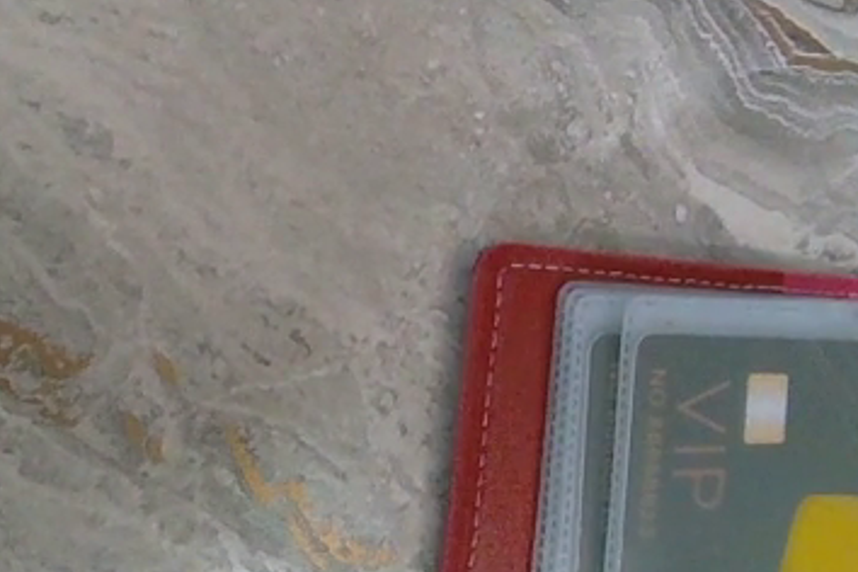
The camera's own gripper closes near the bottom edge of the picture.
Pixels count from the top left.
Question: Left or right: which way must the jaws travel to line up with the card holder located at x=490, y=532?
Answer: Right.

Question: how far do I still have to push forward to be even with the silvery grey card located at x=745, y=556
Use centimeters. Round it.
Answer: 5 cm.

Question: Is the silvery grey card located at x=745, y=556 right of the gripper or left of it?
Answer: Right.

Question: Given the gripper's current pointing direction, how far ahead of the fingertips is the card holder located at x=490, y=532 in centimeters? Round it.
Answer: 4 cm.

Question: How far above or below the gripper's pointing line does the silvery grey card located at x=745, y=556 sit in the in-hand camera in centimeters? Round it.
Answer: Down by 6 cm.

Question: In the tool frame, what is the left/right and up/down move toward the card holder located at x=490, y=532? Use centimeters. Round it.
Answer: Right by 3 cm, down by 4 cm.

